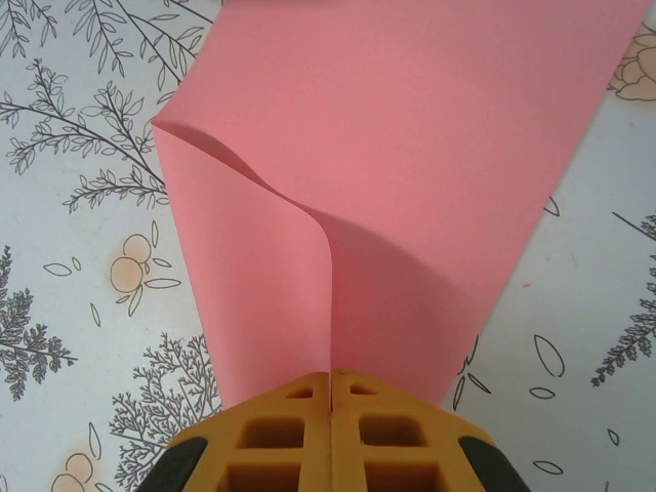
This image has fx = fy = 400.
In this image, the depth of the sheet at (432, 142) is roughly 0.10 m.
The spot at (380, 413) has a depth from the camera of 0.07 m.
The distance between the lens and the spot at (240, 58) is 0.11 m.
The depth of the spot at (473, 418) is 0.09 m.
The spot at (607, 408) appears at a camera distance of 0.09 m.
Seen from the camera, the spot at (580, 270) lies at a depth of 0.09 m.
